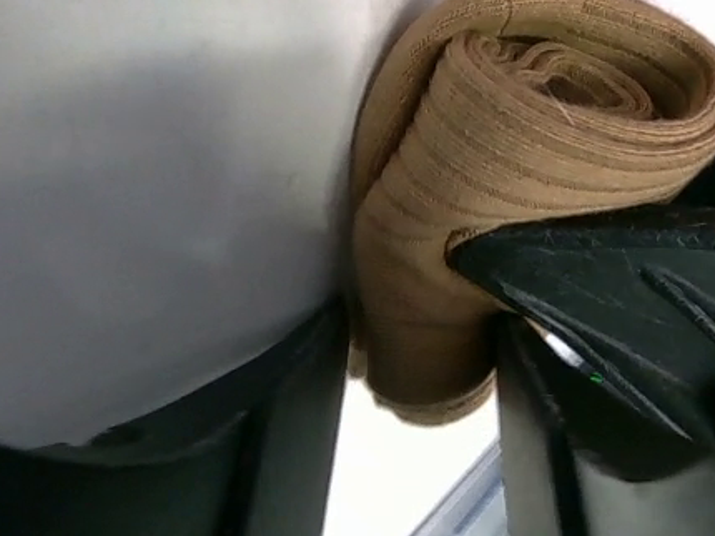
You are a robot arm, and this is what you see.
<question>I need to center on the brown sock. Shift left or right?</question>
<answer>right</answer>
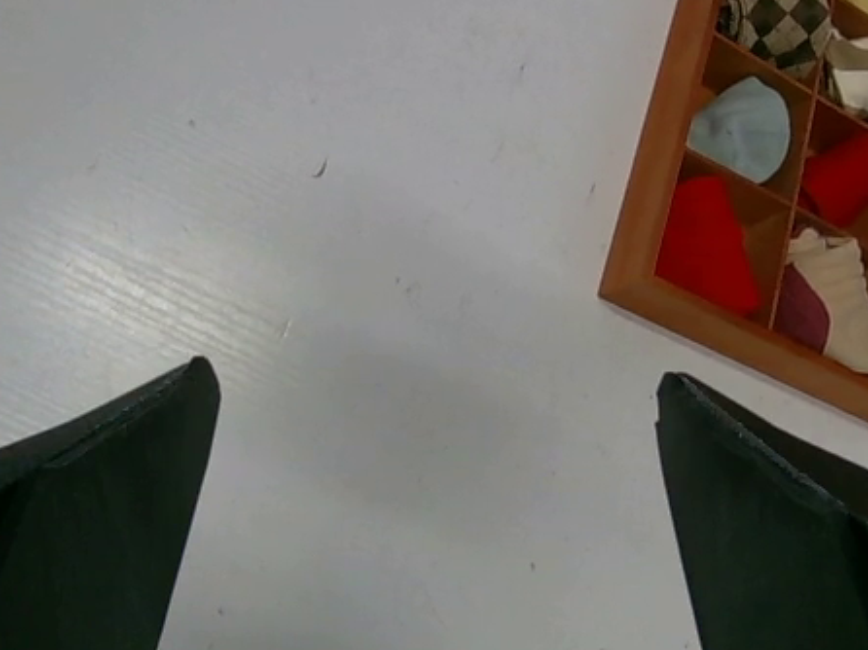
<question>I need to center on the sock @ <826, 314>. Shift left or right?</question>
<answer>right</answer>
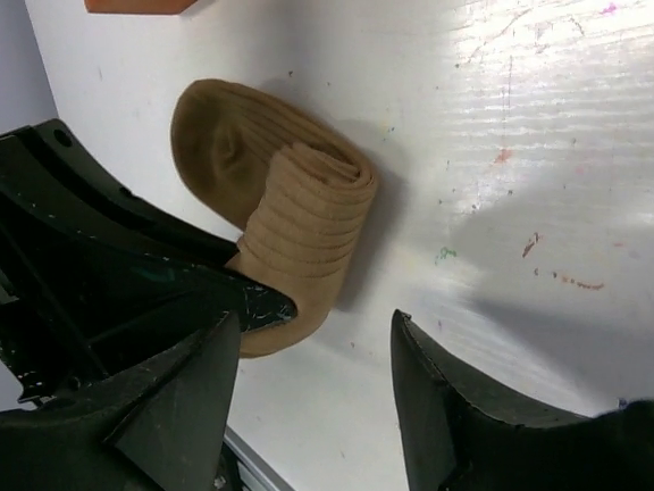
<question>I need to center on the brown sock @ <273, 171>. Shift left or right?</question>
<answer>left</answer>
